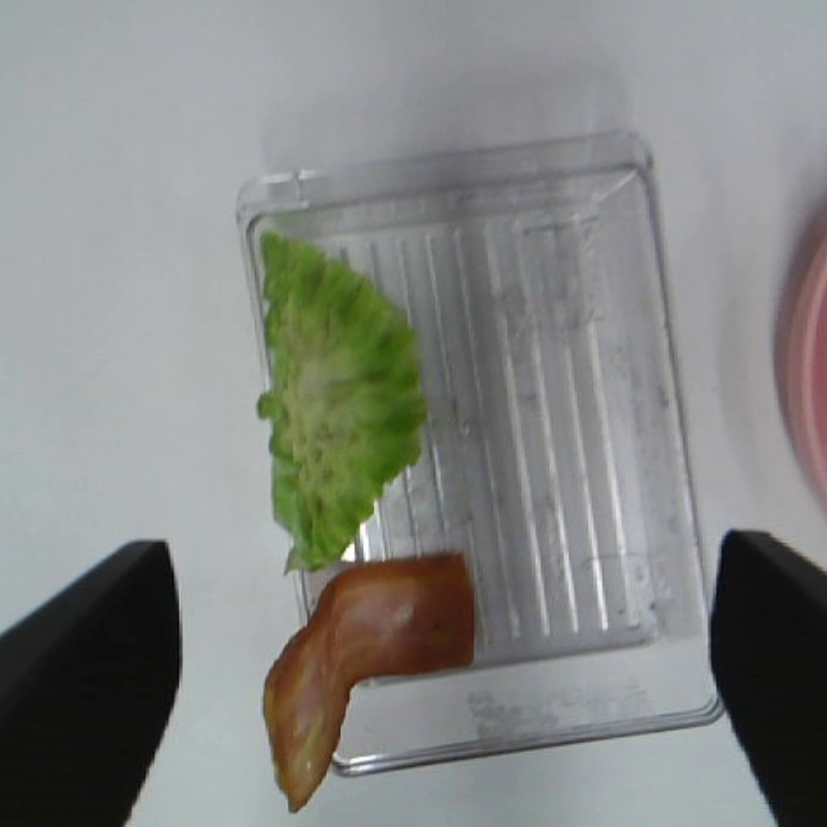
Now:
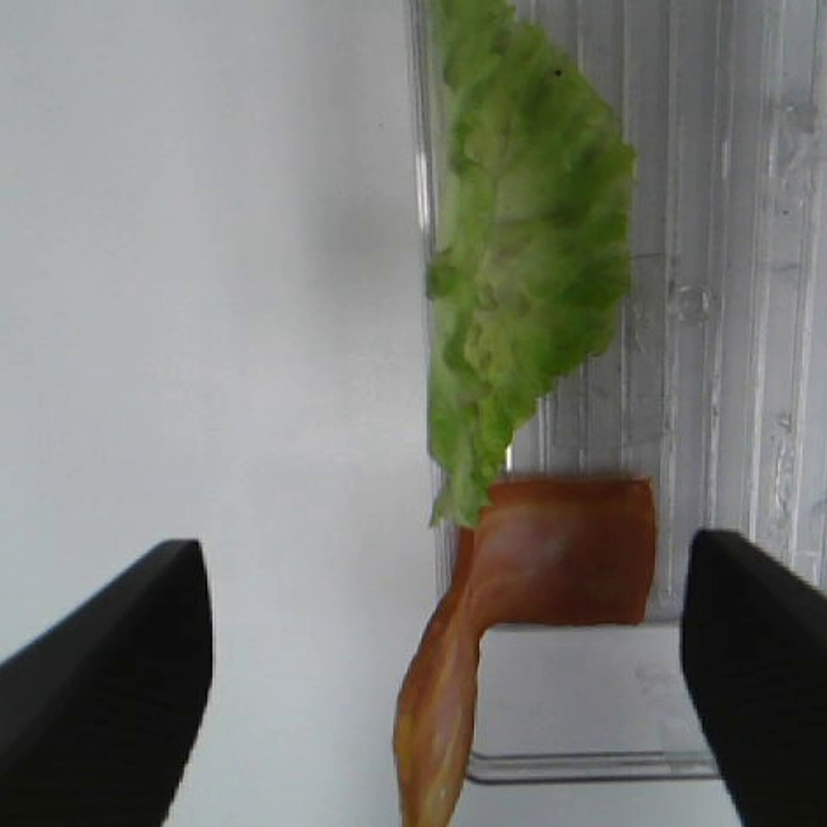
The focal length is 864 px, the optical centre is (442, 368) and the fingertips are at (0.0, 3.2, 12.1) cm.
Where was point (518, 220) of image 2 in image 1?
[343, 380]
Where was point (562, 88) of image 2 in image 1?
[362, 297]
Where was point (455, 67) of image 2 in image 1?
[284, 288]
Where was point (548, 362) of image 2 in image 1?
[377, 474]
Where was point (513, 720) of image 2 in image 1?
[374, 738]
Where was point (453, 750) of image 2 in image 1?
[317, 736]
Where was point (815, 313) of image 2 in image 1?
[552, 426]
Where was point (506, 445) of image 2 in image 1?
[352, 535]
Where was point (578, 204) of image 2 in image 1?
[383, 367]
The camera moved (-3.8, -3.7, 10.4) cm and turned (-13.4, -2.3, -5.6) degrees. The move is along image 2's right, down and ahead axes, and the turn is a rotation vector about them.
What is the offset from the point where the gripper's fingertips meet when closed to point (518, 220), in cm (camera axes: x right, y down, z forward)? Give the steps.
Match in image 1: (343, 380)
Lens distortion: small
Without the rotation = (343, 380) rotated by (13.4, 2.3, 5.6) degrees = (385, 167)
Disparity in x = 385 − 518 = -133 px
Pixels from centre = 385 − 442 = -57 px
Depth = (focal length × move right − pixels from centre × move ahead) ÷ disparity = (864 × (-3.8) − (-57) × 10.4) ÷ (-133) = (-3283.2 − (-592.8)) ÷ (-133) = -2690.4 ÷ (-133) = 20.2 cm
Right of the camera = (x − centre x) × depth ÷ focal length = (518 − 442) × 20.2 ÷ 864 = 1.8 cm
Down from the camera = (y − centre y) × depth ÷ focal length = (220 − 368) × 20.2 ÷ 864 = -3.5 cm
From the fingertips = (right, down, depth) − fingertips = (1.8, -3.5, 20.2) − (0.0, 3.2, 12.1) = (1.8, -6.7, 8.1) cm
If I closed now, would that point be between the fingertips? no
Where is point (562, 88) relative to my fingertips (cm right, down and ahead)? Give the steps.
Match in image 1: (362, 297)
Lens distortion: small
Without the rotation = (362, 297) rotated by (13.4, 2.3, 5.6) degrees = (412, 80)
Disparity in x = 412 − 562 = -150 px
Pixels from centre = 412 − 442 = -30 px
Depth = (focal length × move right − pixels from centre × move ahead) ÷ disparity = (864 × (-3.8) − (-30) × 10.4) ÷ (-150) = (-3283.2 − (-312)) ÷ (-150) = -2971.2 ÷ (-150) = 19.8 cm
Right of the camera = (x − centre x) × depth ÷ focal length = (562 − 442) × 19.8 ÷ 864 = 2.8 cm
Down from the camera = (y − centre y) × depth ÷ focal length = (88 − 368) × 19.8 ÷ 864 = -6.4 cm
From the fingertips = (right, down, depth) − fingertips = (2.8, -6.4, 19.8) − (0.0, 3.2, 12.1) = (2.8, -9.6, 7.7) cm
If I closed now, would that point be between the fingertips? no
